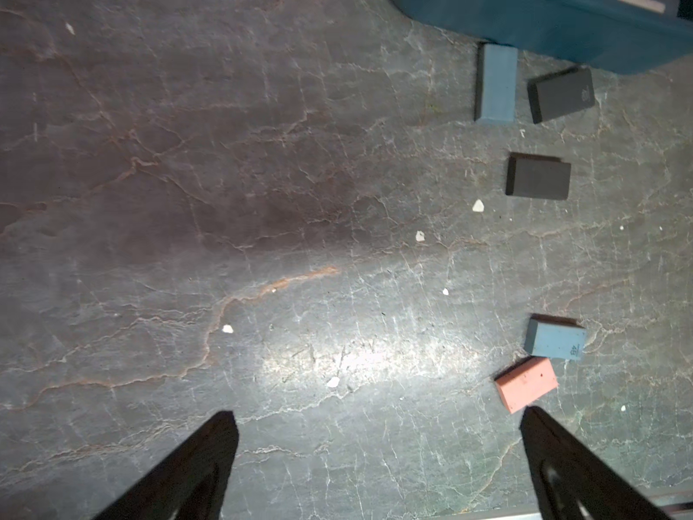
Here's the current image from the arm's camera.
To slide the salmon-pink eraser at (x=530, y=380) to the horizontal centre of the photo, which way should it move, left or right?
Left
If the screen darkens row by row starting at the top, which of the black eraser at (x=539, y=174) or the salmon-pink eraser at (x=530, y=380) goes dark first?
The black eraser
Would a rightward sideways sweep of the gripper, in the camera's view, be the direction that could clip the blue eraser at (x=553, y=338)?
Yes
